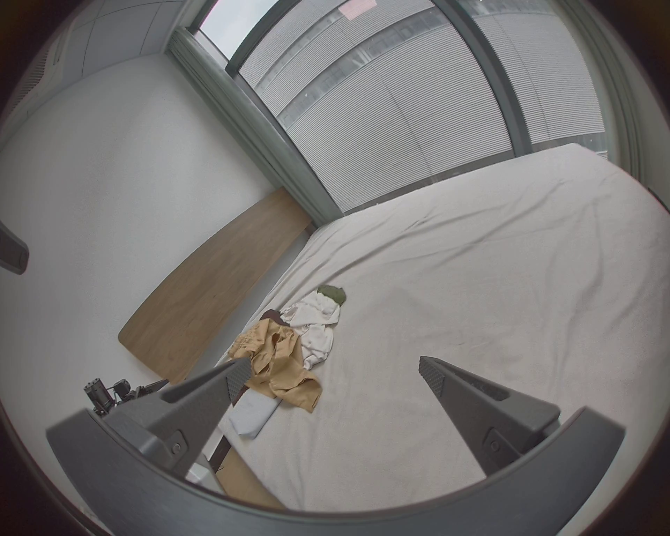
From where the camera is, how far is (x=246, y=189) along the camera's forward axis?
1225mm

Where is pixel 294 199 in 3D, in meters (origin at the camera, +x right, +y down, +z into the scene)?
(-0.335, -0.585, 1.449)

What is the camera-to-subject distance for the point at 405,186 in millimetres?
1146

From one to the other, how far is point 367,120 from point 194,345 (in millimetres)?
1650

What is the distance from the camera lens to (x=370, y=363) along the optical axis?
394 mm

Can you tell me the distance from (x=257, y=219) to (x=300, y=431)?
1197 millimetres

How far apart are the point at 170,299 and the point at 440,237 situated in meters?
1.227

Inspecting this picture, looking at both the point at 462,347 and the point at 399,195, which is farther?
the point at 399,195

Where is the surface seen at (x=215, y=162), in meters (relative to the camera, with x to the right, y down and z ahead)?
(-0.860, -0.766, 1.049)

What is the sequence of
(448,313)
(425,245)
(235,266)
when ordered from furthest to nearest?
(235,266) → (425,245) → (448,313)

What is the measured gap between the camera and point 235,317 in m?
0.980

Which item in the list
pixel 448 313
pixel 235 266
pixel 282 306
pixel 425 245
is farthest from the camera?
pixel 235 266

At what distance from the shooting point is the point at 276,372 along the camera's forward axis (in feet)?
1.478

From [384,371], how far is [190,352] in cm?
93.6

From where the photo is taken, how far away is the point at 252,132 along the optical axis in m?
1.077

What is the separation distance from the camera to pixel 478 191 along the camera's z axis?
2.013 feet

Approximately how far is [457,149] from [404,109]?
1.319 feet

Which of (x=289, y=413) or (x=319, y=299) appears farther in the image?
(x=319, y=299)

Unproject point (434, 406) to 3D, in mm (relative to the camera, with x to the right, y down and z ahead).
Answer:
(177, 243, 247)

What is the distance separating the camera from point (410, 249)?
2.016 ft

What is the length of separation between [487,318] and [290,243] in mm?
1254

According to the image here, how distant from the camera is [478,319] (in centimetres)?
30.7

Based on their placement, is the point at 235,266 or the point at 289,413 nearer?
the point at 289,413
